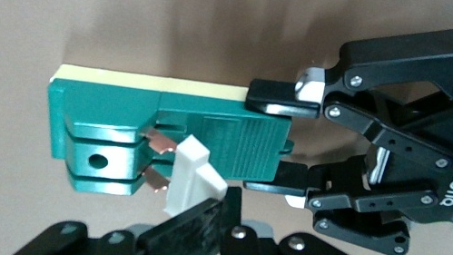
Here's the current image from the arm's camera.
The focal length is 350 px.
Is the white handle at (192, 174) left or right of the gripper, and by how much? Left by 1.2 cm.
